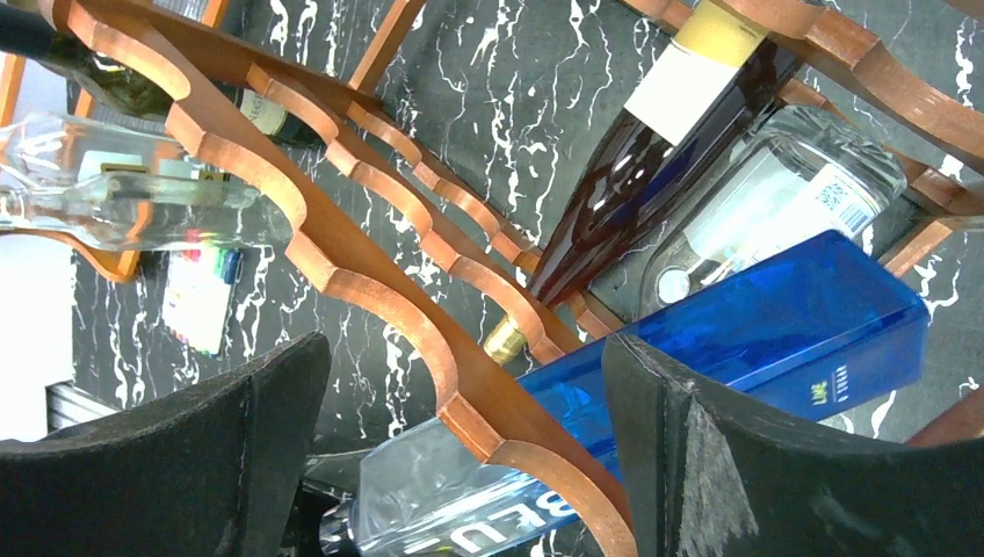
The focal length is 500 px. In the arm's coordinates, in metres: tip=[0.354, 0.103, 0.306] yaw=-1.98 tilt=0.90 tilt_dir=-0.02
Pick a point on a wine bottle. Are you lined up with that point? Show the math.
Wine bottle: pixel (664, 142)
Spot straight below the gripper: (629, 284)
Gap right in the image ≈ 0.035 m
Gap up in the image ≈ 0.096 m
Image right, in the arm's axes = (cos(yaw), sin(yaw)) = (cos(-1.98), sin(-1.98)) = (-0.398, -0.917)
Image up, in the arm's axes = (-sin(yaw), cos(yaw)) = (0.917, -0.398)
Move = gap right × image right + gap up × image up = 0.035 × (-0.398, -0.917) + 0.096 × (0.917, -0.398) = (0.074, -0.070) m
New position = tip + move = (0.354, 0.103) + (0.074, -0.070) = (0.428, 0.033) m
Distance to move = √(0.074² + (-0.070)²) = 0.102 m
Lined up (within 0.02 m)? 0.102 ≥ 0.02, so no
